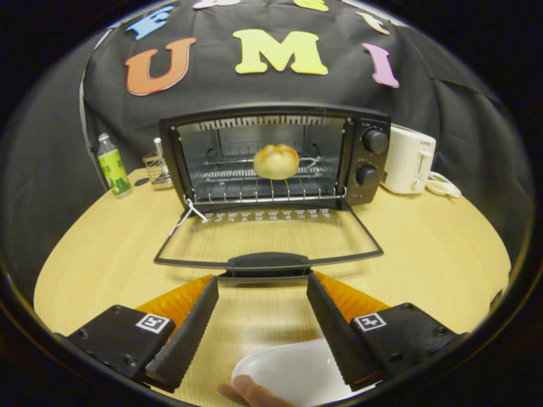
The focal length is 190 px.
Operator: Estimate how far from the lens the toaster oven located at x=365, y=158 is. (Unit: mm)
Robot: about 241 millimetres
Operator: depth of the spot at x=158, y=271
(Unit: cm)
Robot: about 19.9 centimetres
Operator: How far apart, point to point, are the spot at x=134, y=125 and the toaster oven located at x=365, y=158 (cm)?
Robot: about 74.5 centimetres
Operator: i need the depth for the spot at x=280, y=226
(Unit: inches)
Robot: about 11.0 inches
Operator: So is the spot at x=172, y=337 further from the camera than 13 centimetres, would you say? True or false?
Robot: false
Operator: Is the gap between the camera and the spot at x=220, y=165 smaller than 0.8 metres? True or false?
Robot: true
